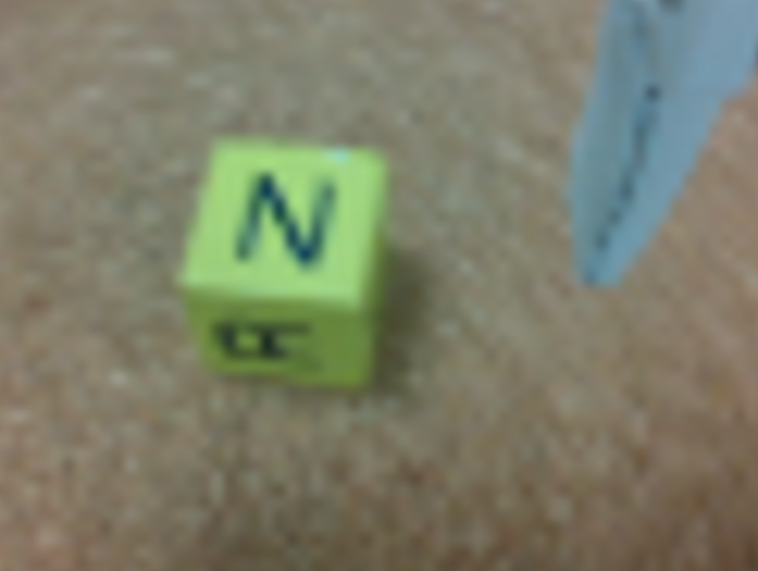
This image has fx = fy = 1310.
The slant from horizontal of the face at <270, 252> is 2°.
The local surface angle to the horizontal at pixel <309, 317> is 88°.
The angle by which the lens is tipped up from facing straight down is 32°.
